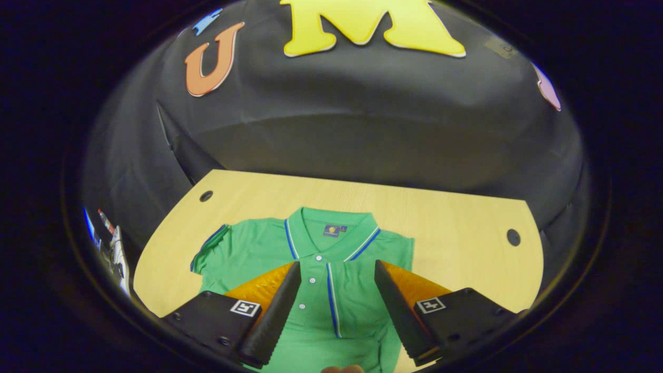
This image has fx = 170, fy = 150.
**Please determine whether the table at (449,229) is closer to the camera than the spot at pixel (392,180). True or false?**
true

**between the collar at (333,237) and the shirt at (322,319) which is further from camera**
the collar

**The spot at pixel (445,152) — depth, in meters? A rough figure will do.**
Close to 0.29 m.

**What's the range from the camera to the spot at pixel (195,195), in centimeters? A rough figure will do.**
I'd say 46 cm.

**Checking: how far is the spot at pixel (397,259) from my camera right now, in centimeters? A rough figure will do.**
I'd say 24 cm.

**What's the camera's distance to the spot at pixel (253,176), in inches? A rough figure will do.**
I'd estimate 20 in.

